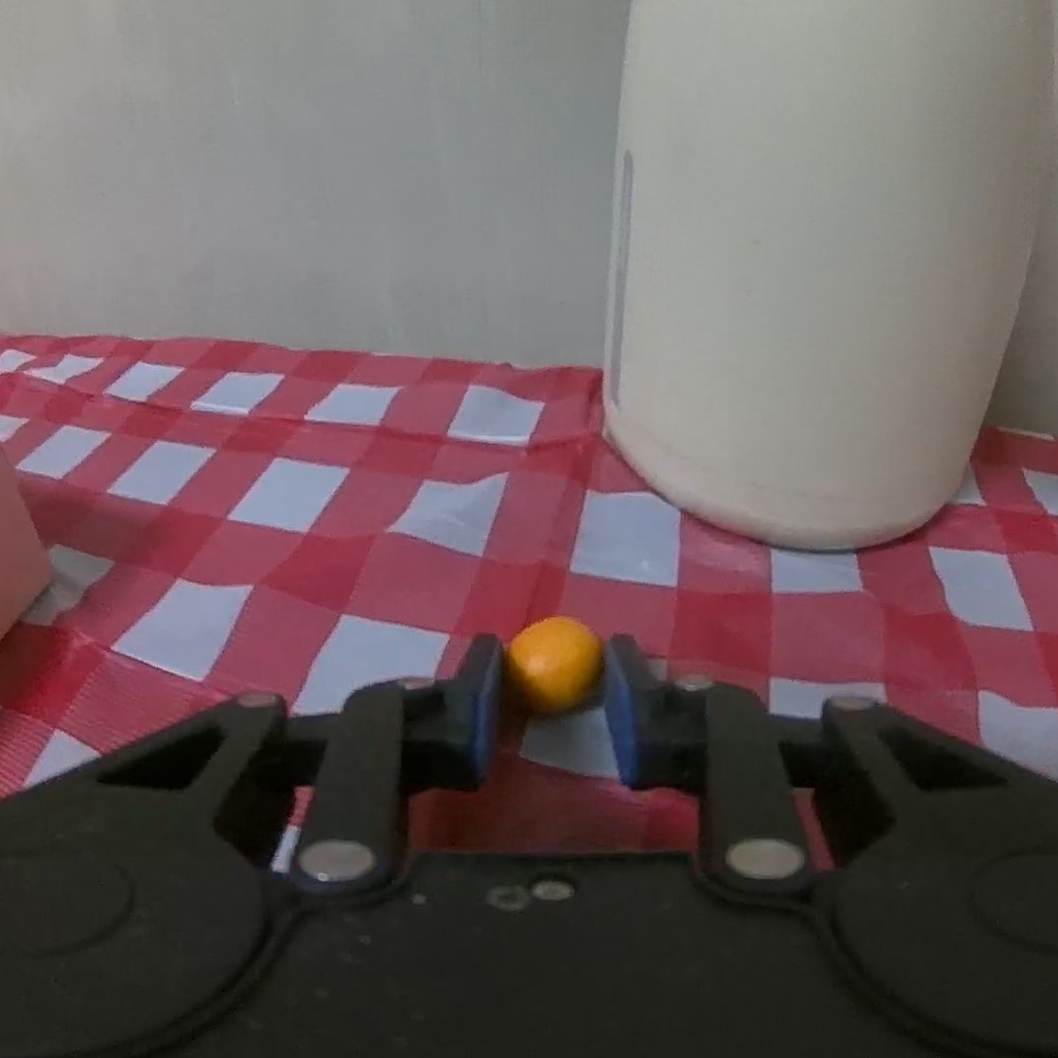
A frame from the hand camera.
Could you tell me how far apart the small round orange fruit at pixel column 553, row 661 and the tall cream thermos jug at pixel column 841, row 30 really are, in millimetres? About 153 mm
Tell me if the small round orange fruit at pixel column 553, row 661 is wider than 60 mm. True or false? False
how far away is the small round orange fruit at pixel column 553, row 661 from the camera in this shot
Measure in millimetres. About 153 mm
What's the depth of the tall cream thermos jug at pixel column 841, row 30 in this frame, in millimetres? About 127 mm
